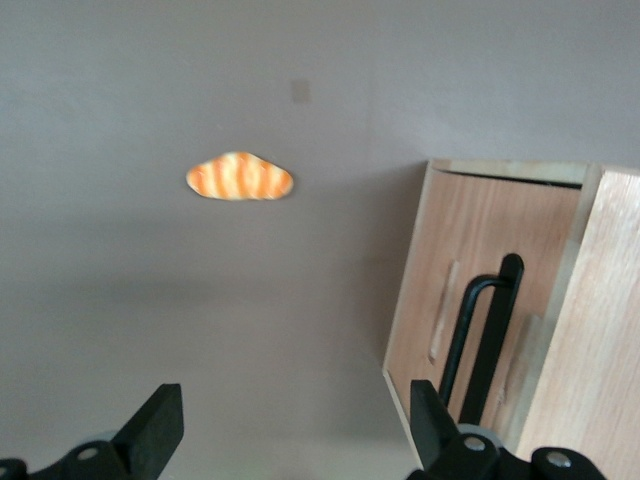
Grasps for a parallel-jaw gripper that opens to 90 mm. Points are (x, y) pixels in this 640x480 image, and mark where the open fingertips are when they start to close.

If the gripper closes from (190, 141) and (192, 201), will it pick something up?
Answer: No

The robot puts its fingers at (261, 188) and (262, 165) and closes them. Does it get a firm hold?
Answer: No

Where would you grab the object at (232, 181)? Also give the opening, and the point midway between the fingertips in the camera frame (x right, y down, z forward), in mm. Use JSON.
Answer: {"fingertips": [[240, 145], [243, 205]], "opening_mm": 81, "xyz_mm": [-110, -96, 529]}

